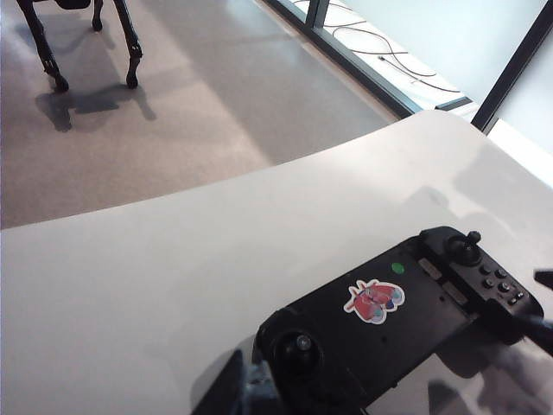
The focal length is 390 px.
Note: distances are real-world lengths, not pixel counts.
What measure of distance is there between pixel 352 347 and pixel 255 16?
2.311 meters

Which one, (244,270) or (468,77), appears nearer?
(244,270)

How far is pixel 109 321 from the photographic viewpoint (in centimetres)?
27.9

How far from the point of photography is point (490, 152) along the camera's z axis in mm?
502

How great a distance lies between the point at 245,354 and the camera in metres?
0.282

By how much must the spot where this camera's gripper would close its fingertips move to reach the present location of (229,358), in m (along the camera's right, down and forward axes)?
(-0.029, 0.068, 0.183)

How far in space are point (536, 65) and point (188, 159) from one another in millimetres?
1165

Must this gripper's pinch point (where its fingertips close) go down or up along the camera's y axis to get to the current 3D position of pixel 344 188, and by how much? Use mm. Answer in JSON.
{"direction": "up", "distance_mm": 60}

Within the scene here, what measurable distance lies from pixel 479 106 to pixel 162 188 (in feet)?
3.800

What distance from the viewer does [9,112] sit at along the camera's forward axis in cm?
138.5

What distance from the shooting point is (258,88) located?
176.0cm

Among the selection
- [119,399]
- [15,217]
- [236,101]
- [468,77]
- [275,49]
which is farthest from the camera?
[275,49]

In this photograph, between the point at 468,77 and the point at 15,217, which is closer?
the point at 15,217

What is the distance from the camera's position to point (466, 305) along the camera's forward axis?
309 mm

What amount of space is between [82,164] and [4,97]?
47.7 centimetres

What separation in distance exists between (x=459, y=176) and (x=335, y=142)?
115.5 cm

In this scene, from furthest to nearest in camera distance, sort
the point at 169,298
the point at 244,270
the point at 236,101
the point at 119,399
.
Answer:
the point at 236,101 > the point at 244,270 > the point at 169,298 > the point at 119,399

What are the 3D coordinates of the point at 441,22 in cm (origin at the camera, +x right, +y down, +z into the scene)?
(60.6, -71.2, 151.3)

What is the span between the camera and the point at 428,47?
1599 mm

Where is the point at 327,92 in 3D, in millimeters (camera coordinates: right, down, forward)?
(202, -547, 1843)

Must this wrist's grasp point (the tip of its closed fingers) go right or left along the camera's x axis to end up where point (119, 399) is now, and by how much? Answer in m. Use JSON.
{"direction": "left", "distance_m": 0.094}

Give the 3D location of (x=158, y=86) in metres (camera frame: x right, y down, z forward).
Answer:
(-0.522, -0.506, 1.639)

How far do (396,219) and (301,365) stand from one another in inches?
8.02

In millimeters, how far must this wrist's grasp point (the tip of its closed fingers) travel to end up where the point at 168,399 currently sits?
192

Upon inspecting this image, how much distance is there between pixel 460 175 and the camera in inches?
18.11

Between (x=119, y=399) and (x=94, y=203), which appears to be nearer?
(x=119, y=399)

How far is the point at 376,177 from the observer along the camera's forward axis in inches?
16.99
